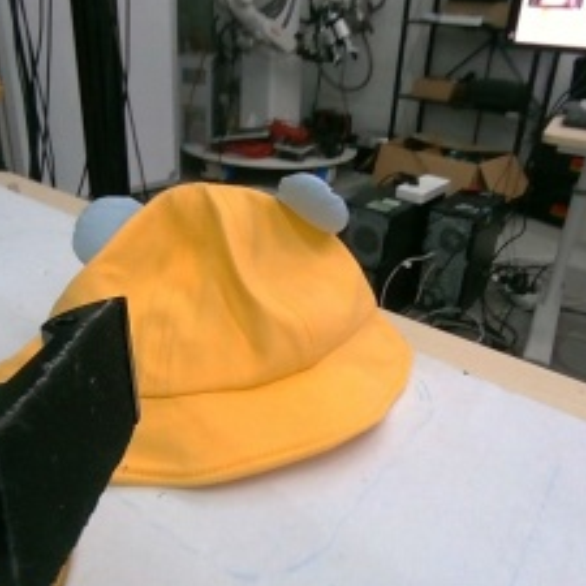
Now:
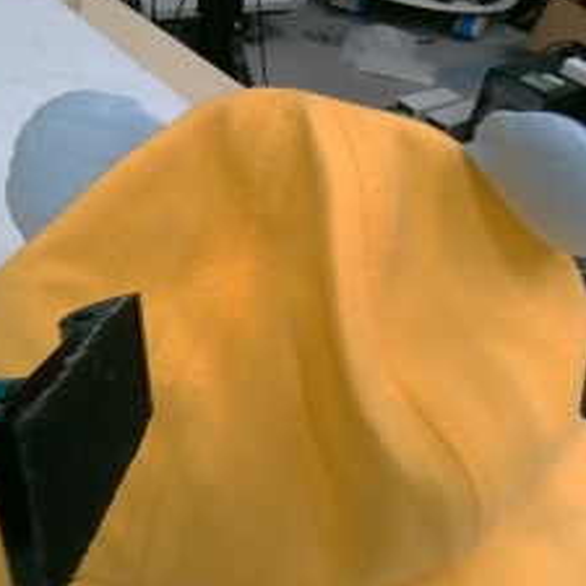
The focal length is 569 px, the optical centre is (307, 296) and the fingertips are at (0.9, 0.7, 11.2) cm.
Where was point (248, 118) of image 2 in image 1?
[181, 195]
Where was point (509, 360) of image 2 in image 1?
[318, 282]
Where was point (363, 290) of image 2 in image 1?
[243, 254]
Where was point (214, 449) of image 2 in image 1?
[191, 328]
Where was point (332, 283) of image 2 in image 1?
[228, 254]
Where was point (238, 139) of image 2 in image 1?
[178, 204]
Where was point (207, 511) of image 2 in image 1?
[192, 353]
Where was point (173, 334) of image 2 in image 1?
[161, 291]
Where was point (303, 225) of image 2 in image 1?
[212, 235]
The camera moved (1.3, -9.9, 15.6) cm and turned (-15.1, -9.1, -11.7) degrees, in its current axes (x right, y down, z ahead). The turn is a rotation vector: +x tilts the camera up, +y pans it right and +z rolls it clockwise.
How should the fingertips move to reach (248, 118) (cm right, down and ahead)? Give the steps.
In image 1: (181, 195)
Lens distortion: small
Without the rotation = (181, 195) rotated by (15.1, 9.1, 11.7) degrees = (307, 17)
Shift in y = 17 - 118 = -101 px
Pixels from centre = 17 - 296 = -279 px
Depth = (focal length * move down - pixels from centre * move ahead) / shift = (569 * (-9.9) - (-279) * 15.6) / (-101) = (-5633.1 - (-4352.4)) / (-101) = -1280.7 / (-101) = 12.7 cm
Right of the camera = (x - centre x) * depth / focal length = (248 - 307) * 12.7 / 569 = -1.3 cm
Down from the camera = (y - centre y) * depth / focal length = (118 - 296) * 12.7 / 569 = -4.0 cm
From the fingertips = (right, down, depth) - fingertips = (-1.3, -4.0, 12.7) - (0.9, 0.7, 11.2) = (-2.2, -4.7, 1.5) cm
Between the fingers? no
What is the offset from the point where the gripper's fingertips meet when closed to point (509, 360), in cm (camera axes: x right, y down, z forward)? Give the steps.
In image 1: (318, 282)
Lens distortion: small
Without the rotation = (318, 282) rotated by (15.1, 9.1, 11.7) degrees = (431, 139)
Shift in y = 139 - 360 = -221 px
Pixels from centre = 139 - 296 = -157 px
Depth = (focal length * move down - pixels from centre * move ahead) / shift = (569 * (-9.9) - (-157) * 15.6) / (-221) = (-5633.1 - (-2449.2)) / (-221) = -3183.9 / (-221) = 14.4 cm
Right of the camera = (x - centre x) * depth / focal length = (509 - 307) * 14.4 / 569 = 5.1 cm
Down from the camera = (y - centre y) * depth / focal length = (360 - 296) * 14.4 / 569 = 1.6 cm
From the fingertips = (right, down, depth) - fingertips = (5.1, 1.6, 14.4) - (0.9, 0.7, 11.2) = (4.2, 0.9, 3.2) cm
Between the fingers? no
